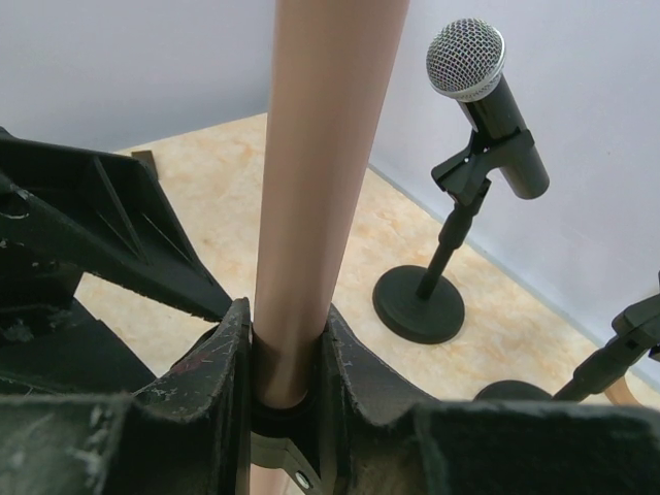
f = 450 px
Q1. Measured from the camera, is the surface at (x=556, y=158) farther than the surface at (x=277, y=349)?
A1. yes

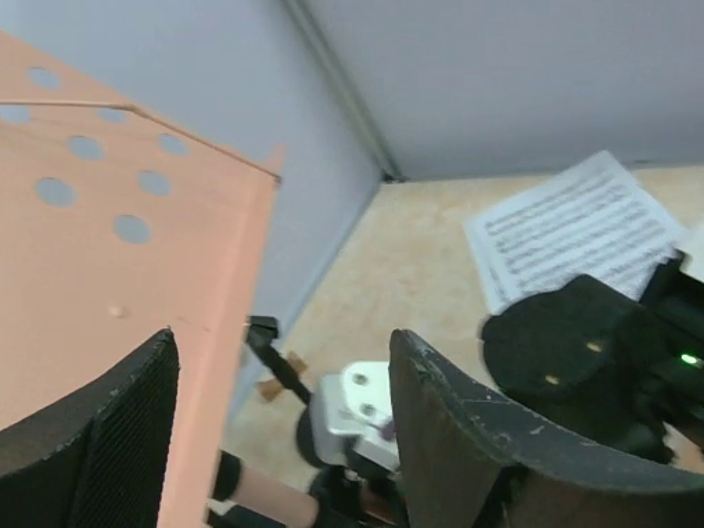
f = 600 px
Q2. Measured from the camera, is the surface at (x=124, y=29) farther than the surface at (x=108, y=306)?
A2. yes

